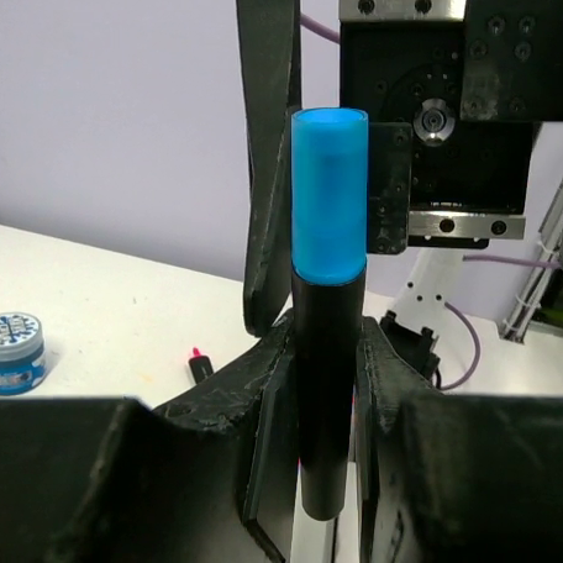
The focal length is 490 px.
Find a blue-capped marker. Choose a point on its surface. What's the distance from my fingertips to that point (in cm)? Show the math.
Where the fingertips would meet: at (329, 325), depth ≈ 14.9 cm
Blue-capped marker: at (329, 136), depth ≈ 9.2 cm
Ahead = object depth − fingertip depth = 9.2 − 14.9 = -5.7 cm
Right of the fingertips ≈ 0.2 cm
Down from the fingertips ≈ -4.2 cm
Straight-line distance = √(ahead² + right² + down²) = √((-5.7)² + 0.2² + (-4.2)²) = 7.1 cm
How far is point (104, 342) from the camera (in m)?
0.643
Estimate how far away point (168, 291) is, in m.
0.777
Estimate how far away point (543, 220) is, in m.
0.814
